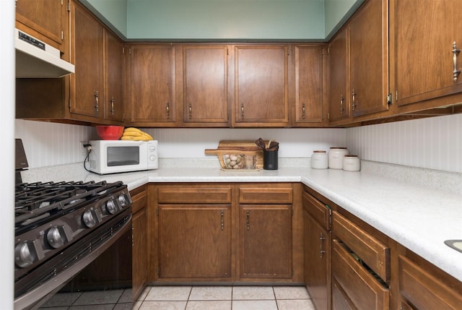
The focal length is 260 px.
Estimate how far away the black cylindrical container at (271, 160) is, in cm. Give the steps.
Endpoints: (270, 150), (270, 170)
Real size: about 18.9 cm
Apparent size = 170 - 150 = 20 px
Depth = focal length * real size / apparent size = 260 * 18.9 / 20 = 245.7 cm
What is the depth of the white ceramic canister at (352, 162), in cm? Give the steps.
Endpoints: (342, 163), (360, 163)
Real size: about 15.4 cm
Apparent size = 360 - 342 = 18 px
Depth = focal length * real size / apparent size = 260 * 15.4 / 18 = 222.4 cm
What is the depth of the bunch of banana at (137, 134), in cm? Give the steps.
Endpoints: (121, 138), (153, 139)
Real size: about 28.4 cm
Apparent size = sqrt((153 - 121)^2 + (139 - 138)^2) = 32 px
Depth = focal length * real size / apparent size = 260 * 28.4 / 32 = 230.8 cm
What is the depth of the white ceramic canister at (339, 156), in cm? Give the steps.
Endpoints: (338, 146), (338, 169)
Real size: about 21.3 cm
Apparent size = 169 - 146 = 23 px
Depth = focal length * real size / apparent size = 260 * 21.3 / 23 = 240.8 cm
